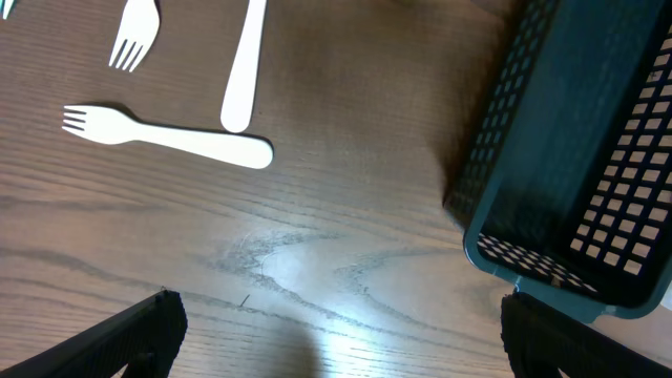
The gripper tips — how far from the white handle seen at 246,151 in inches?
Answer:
7.7 in
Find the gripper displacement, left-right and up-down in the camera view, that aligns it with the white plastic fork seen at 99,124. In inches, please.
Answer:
left: 7.1 in, up: 0.1 in
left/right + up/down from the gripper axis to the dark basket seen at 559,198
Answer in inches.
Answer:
right: 7.2 in, down: 2.3 in
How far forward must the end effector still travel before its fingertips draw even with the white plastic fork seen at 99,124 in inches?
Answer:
7.1 in
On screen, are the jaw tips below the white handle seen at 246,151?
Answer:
yes
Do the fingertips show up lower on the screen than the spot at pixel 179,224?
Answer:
yes
